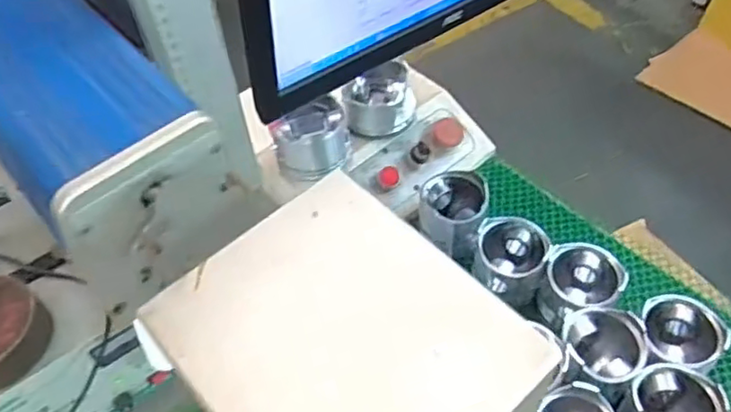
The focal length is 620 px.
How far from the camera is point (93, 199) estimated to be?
27.7 cm

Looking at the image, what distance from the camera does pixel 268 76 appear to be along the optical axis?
51.2cm

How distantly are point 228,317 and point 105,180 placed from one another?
10.3cm

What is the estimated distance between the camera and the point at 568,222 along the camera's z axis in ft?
2.50

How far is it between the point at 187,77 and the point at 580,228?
51.4 centimetres

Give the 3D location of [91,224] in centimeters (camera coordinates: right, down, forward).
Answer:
(-12.4, 0.8, 28.2)

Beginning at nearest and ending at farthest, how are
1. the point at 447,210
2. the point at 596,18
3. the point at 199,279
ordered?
the point at 199,279
the point at 447,210
the point at 596,18

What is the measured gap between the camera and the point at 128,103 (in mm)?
301

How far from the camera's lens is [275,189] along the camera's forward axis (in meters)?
0.77

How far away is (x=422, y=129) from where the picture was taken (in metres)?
0.79

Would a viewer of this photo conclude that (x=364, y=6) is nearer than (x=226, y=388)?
No

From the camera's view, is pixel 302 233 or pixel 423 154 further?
pixel 423 154

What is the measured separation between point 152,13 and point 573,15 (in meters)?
2.16

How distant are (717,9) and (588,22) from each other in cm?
66.9

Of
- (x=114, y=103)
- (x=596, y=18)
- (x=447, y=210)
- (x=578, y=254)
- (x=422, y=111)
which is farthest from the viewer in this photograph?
(x=596, y=18)

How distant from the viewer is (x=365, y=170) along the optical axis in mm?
775

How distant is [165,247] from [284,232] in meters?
0.05

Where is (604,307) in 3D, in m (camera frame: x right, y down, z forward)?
(0.229, 0.097, 0.598)

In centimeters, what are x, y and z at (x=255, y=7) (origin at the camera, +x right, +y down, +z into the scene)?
(-8.1, -14.6, 46.2)

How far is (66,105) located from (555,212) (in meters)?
0.61

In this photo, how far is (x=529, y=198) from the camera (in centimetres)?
78.4

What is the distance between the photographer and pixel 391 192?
78.6 centimetres

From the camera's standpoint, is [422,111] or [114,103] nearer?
[114,103]
